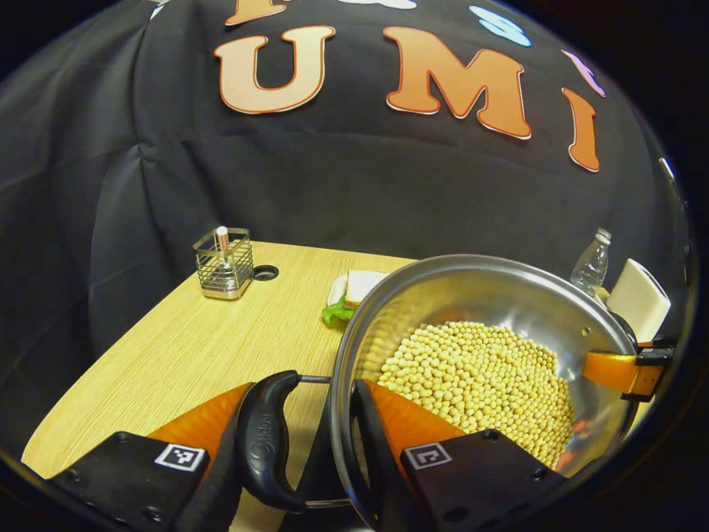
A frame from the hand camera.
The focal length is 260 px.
In this photo, of the spot at x=104, y=250 and the spot at x=272, y=232, the one closer to the camera is the spot at x=104, y=250.
By my estimate, the spot at x=120, y=259 is forty-seven centimetres from the camera.
Along the camera's viewing axis, the spot at x=370, y=149 is fifty-five centimetres out.
The spot at x=130, y=157 has a depth from the camera of forty-two centimetres.
In camera coordinates, the spot at x=357, y=234 has a depth of sixty-nine centimetres.
The picture puts the spot at x=153, y=99 at a depth of thirty-nine centimetres.
